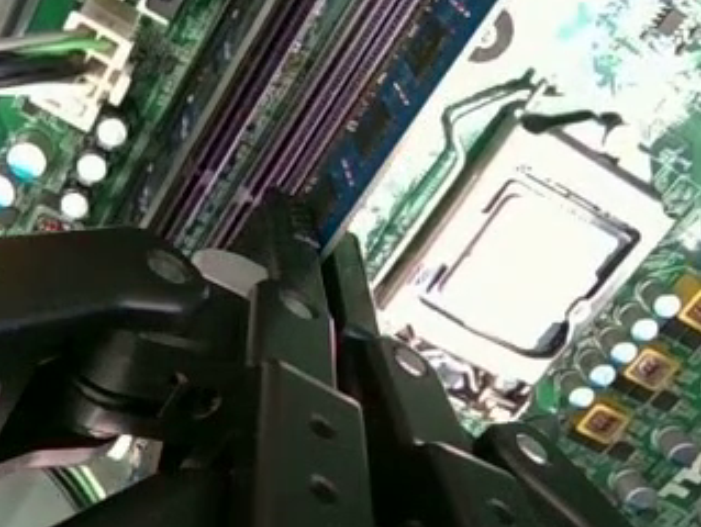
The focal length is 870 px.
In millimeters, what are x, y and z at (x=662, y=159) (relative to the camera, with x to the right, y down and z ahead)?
(67, -22, 199)

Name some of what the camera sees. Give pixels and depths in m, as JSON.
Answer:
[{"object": "narrow bluish stick", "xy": [420, 53], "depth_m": 0.162}]

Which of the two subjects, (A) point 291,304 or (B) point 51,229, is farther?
(B) point 51,229

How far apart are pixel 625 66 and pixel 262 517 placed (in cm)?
14.4

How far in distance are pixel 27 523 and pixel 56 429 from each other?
15.1 cm

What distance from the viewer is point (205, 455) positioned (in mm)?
102

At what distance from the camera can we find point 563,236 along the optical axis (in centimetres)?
19.9

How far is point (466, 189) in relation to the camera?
0.629ft

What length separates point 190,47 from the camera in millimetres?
171

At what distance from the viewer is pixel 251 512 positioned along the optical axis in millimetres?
76

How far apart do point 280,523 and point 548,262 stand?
0.137m

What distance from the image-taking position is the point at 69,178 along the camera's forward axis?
0.175m

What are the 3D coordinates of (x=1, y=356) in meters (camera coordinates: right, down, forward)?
(-0.037, 0.010, 0.088)

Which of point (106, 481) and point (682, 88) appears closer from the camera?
point (682, 88)

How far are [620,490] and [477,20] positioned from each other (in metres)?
0.142

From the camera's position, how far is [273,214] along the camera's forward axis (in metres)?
0.159

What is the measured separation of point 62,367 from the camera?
0.104 metres
